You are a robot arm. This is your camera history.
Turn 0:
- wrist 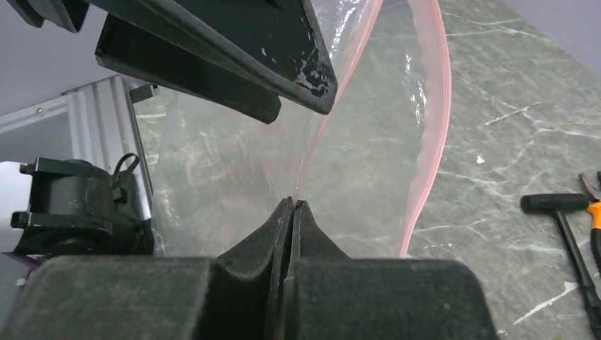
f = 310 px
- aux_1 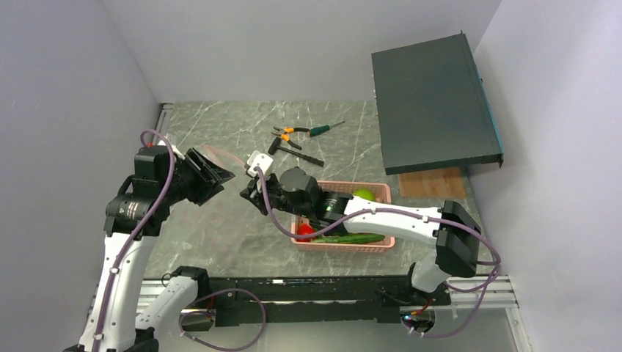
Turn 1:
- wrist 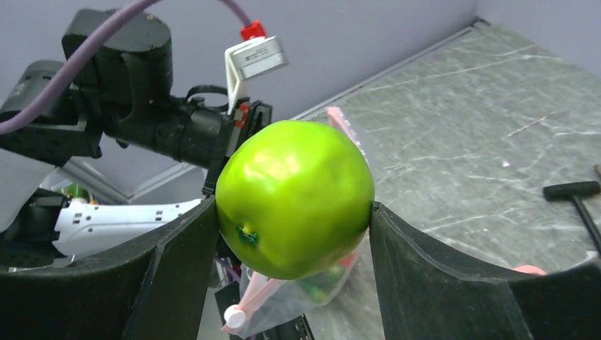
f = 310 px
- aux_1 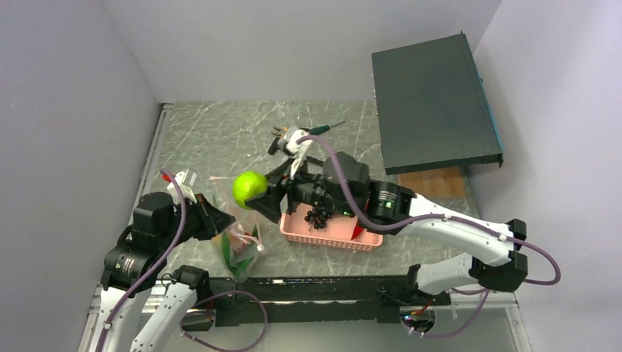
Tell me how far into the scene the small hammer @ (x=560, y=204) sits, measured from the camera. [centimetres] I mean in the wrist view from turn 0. 37.6
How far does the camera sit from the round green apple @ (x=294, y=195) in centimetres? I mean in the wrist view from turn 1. 12.1
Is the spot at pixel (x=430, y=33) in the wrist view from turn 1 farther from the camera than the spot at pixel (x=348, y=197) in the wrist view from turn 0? yes
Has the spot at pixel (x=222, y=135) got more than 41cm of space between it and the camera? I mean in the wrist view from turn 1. no
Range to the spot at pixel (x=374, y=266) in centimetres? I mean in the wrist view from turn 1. 13.4
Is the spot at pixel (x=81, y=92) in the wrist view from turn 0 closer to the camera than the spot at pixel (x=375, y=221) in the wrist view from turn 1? no
